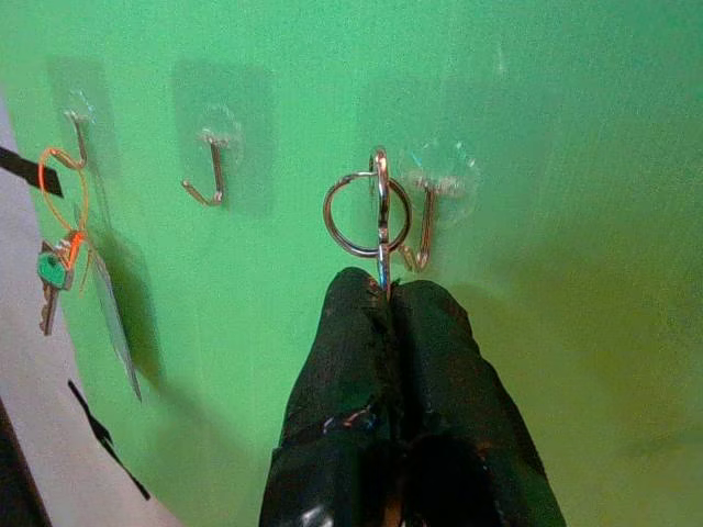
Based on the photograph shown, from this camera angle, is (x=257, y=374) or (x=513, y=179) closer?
(x=513, y=179)

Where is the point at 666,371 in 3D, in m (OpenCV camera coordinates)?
(0.074, 0.027, 0.104)

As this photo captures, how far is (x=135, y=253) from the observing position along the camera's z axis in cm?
22.5

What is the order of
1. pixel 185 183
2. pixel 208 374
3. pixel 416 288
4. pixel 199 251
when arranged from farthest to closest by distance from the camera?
pixel 208 374 → pixel 199 251 → pixel 185 183 → pixel 416 288

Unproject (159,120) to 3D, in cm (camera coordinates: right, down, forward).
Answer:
(-7.8, -5.5, 17.9)

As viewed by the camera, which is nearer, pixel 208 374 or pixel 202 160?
pixel 202 160

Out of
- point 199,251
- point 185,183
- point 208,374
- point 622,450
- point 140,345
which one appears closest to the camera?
point 622,450

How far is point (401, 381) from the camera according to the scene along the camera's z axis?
70mm

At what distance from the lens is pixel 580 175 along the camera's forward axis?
0.101m

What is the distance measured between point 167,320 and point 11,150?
0.512ft

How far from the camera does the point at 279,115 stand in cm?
14.4

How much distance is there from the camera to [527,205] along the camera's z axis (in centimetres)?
10.9

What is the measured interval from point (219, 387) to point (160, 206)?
9.3cm

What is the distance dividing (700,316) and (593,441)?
1.75 inches

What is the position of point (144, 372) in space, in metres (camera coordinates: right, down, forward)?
(-0.125, 0.069, 0.266)

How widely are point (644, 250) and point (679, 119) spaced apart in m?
0.028

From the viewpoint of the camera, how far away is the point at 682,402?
4.12 inches

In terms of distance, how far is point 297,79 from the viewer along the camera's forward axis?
13.5 cm

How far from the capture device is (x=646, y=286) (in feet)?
0.331

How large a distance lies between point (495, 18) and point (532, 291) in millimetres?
66

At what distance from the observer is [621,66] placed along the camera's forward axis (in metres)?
0.090

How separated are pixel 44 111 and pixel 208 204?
131 millimetres

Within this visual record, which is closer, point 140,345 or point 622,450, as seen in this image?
point 622,450
